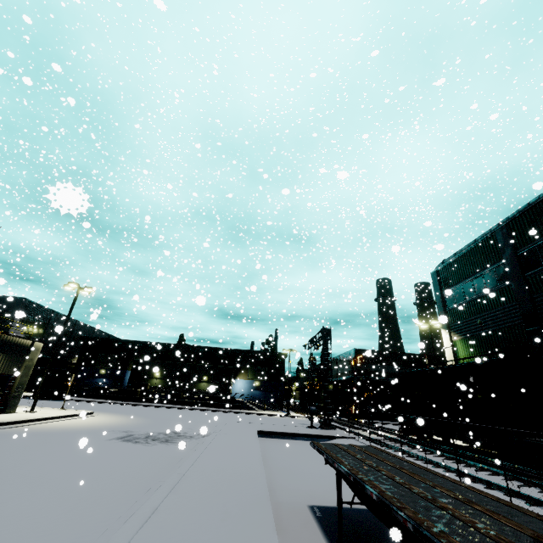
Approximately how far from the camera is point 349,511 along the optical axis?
779 cm

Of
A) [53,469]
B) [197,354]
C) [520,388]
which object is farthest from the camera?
[197,354]

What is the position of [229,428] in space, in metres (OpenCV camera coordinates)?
(-3.11, 11.58, 20.08)

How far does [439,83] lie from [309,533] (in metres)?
10.2

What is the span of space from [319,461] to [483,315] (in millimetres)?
17034

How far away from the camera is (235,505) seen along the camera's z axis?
6309 millimetres

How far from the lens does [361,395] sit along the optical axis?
41.7 metres

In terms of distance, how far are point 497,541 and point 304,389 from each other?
65671 millimetres

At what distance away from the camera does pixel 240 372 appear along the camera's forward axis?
5491 cm

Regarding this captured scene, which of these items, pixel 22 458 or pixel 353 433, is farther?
pixel 353 433

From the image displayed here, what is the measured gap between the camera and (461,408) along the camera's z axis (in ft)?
47.8

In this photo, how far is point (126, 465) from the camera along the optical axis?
9.79 m

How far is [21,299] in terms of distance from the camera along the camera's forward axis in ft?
155

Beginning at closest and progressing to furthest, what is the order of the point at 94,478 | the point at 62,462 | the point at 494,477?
the point at 94,478 → the point at 62,462 → the point at 494,477

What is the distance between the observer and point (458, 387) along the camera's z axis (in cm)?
1623

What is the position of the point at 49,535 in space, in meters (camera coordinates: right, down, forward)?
(-4.10, 4.88, 5.02)

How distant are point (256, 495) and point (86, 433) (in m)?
13.2

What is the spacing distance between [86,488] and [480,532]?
29.8 ft

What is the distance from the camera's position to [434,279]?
27109 mm

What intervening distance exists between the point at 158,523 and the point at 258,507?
2239mm

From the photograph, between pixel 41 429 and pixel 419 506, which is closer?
pixel 419 506

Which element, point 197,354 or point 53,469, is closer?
point 53,469

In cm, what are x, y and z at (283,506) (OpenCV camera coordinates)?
(35, 670, 772)
